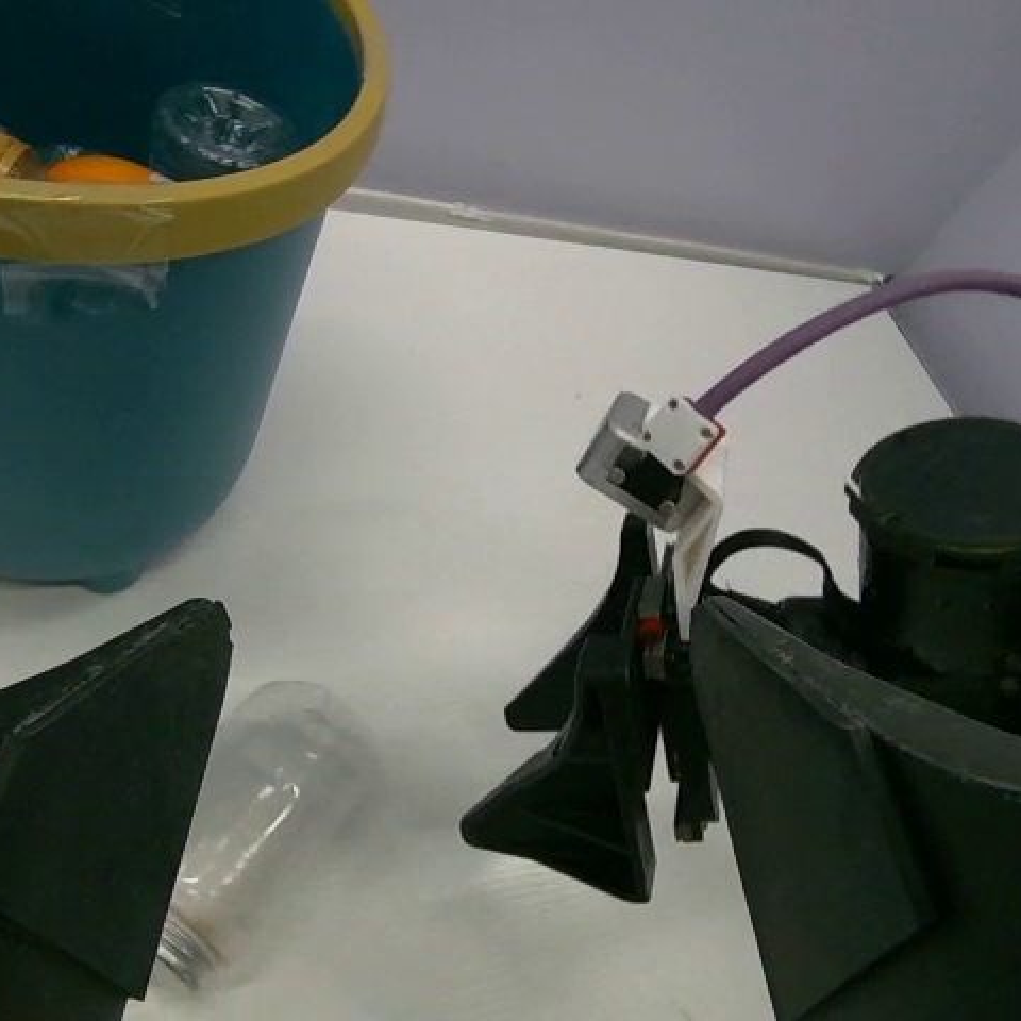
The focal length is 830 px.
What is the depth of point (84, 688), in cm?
10.1
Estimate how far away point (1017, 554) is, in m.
0.209
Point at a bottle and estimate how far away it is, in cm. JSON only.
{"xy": [211, 132], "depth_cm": 34.9}
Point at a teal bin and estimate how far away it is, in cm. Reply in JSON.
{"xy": [45, 360], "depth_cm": 26.6}
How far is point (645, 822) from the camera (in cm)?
28.2
